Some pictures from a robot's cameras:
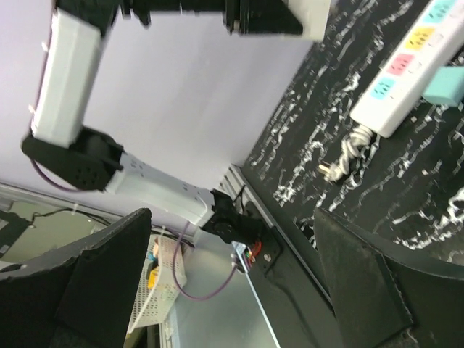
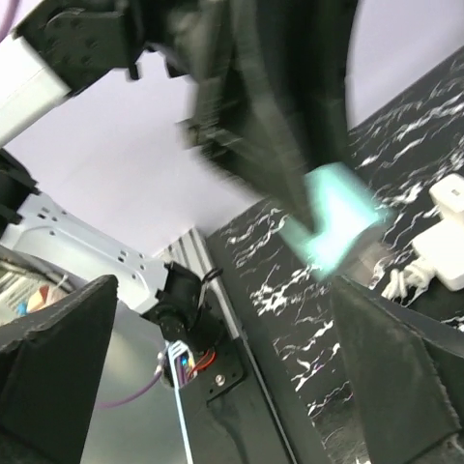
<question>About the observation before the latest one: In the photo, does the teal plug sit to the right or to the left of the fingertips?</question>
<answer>Right</answer>
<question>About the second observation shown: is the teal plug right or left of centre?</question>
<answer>Right</answer>
